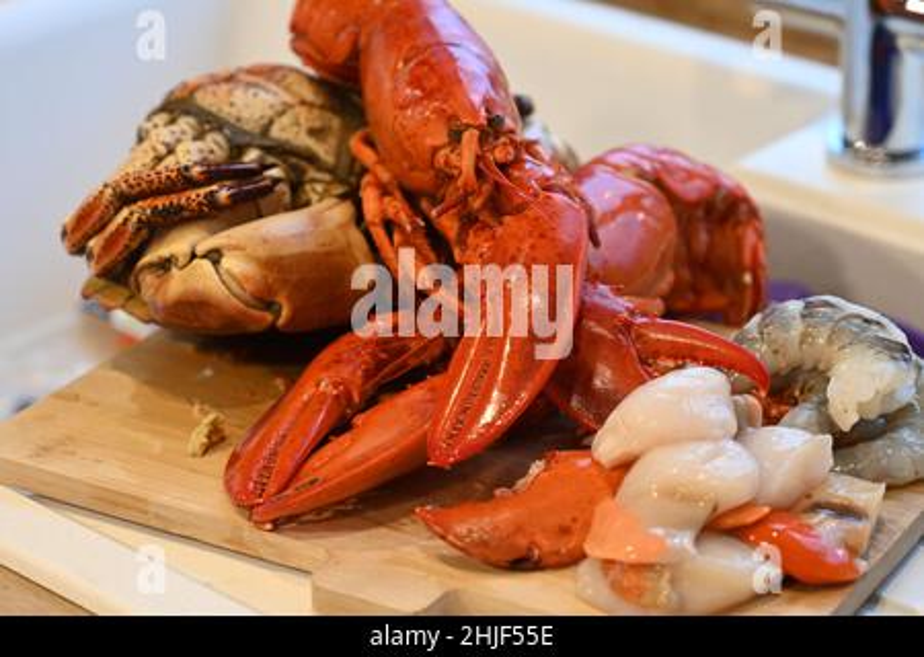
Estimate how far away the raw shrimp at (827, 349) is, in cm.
103.9
